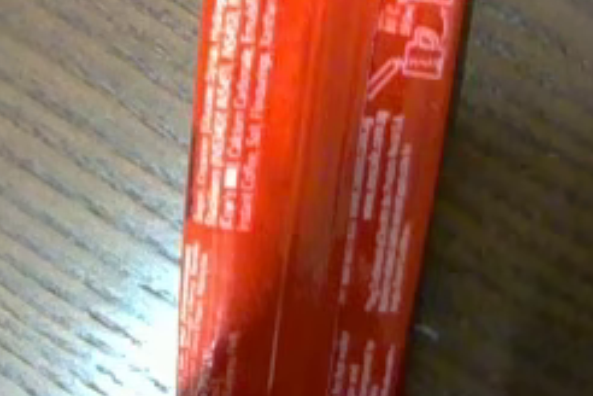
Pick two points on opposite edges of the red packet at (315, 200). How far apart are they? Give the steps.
Real size: about 2.6 cm
Edge pixels: (189, 186), (426, 213)
Apparent size = sqrt((426 - 189)^2 + (213 - 186)^2) = 239 px
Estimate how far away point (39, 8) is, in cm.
10.4
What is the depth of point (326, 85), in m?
0.078
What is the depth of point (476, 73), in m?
0.095
